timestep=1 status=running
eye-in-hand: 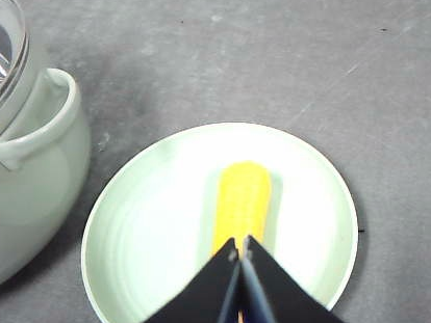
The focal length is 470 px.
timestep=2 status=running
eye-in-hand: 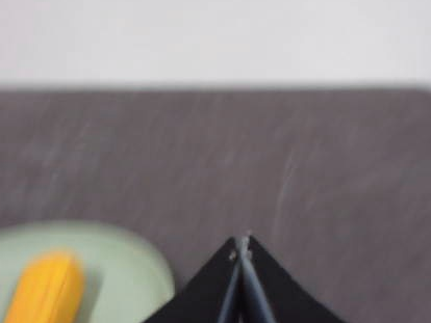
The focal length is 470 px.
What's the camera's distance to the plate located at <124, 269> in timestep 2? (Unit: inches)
14.6 inches.
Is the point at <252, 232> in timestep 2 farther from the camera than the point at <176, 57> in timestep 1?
No.
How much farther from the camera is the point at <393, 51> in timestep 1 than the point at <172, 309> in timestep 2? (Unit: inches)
14.7 inches.
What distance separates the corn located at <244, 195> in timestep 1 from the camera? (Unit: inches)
13.3 inches.
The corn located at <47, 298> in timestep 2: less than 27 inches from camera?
Yes.
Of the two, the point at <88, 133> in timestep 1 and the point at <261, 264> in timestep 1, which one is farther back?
The point at <88, 133> in timestep 1.
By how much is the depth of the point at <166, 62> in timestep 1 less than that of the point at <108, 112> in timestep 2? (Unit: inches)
7.6 inches.
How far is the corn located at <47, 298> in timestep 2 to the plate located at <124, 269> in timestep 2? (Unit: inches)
2.9 inches.
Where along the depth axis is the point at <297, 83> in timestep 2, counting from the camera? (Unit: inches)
31.8 inches.
